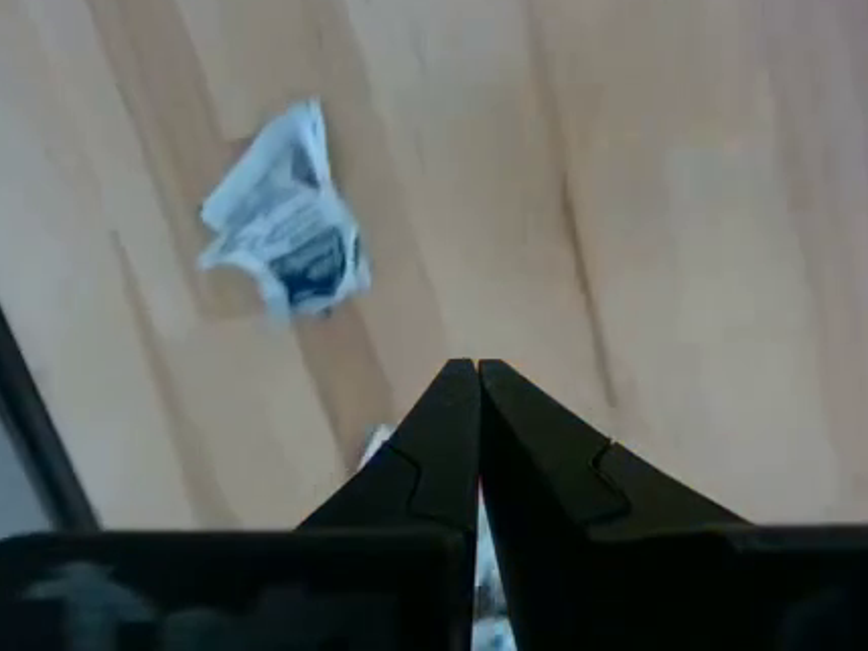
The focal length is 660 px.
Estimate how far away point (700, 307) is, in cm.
16.5
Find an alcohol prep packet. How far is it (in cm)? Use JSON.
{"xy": [278, 218], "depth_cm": 17.5}
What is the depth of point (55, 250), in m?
0.20
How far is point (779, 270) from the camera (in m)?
0.16
